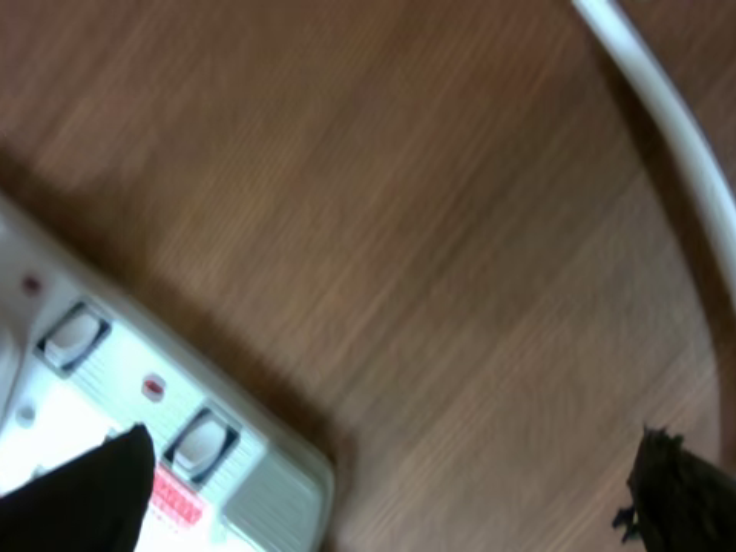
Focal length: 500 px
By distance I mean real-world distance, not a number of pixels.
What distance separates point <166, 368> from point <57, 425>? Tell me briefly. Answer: The distance from point <166, 368> to point <57, 425> is 3.7 cm.
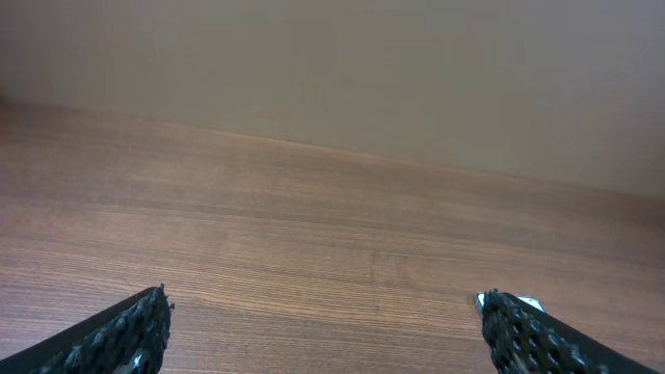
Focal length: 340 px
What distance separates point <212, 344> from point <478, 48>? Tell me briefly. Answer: The distance from point <212, 344> to point <478, 48> is 55.1 cm.
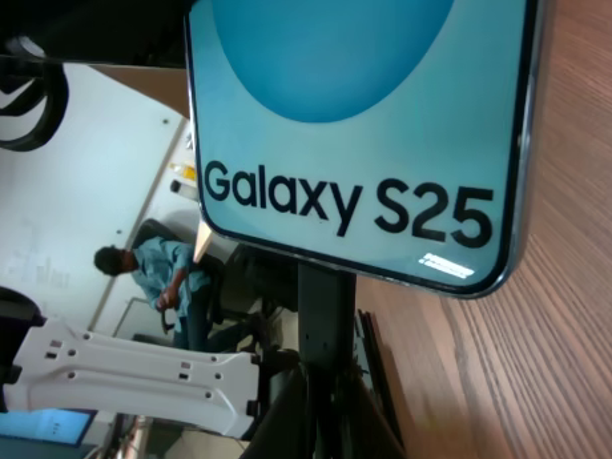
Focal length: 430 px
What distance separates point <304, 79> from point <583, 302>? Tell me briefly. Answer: The distance from point <304, 79> to point <583, 302> is 34.6 cm.
